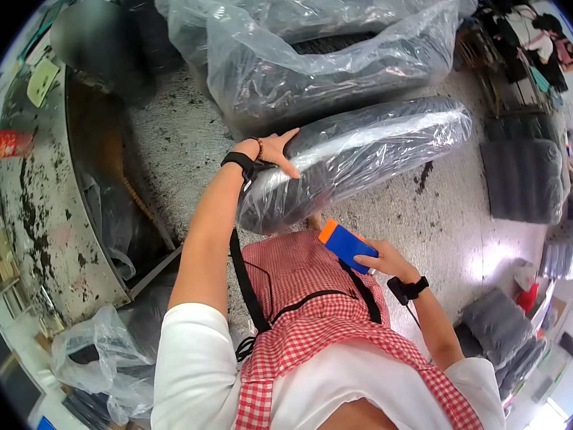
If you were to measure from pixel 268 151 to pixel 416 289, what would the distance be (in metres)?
0.41

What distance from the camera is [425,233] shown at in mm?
1469

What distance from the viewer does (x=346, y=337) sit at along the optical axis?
0.615 ft

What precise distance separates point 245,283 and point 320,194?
0.29 meters

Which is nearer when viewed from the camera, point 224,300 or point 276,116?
point 224,300

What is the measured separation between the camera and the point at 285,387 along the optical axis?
6.48 inches

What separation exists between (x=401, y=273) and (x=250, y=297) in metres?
0.35

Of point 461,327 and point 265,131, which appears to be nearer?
point 265,131

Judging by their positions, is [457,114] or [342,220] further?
[342,220]

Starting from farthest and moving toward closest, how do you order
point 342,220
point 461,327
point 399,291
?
point 461,327, point 342,220, point 399,291

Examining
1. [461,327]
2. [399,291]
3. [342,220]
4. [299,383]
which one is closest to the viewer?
[299,383]

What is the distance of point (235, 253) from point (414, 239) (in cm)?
141.5

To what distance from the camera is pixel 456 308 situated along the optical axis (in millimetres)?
1742

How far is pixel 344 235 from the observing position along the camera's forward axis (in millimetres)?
467

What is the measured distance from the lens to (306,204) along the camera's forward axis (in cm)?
50.7

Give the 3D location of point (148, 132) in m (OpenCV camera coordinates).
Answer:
(-0.911, -0.545, 1.164)

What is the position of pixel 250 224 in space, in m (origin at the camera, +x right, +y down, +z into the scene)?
(-0.079, 0.020, 0.475)

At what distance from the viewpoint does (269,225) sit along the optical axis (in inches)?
19.60

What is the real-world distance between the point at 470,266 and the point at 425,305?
2.12 metres

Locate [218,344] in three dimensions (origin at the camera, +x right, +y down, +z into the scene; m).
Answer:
(-0.066, 0.121, 0.175)

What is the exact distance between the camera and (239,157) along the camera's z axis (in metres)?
0.37

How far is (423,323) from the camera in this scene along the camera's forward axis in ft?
1.13

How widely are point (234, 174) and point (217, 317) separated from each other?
0.23 meters
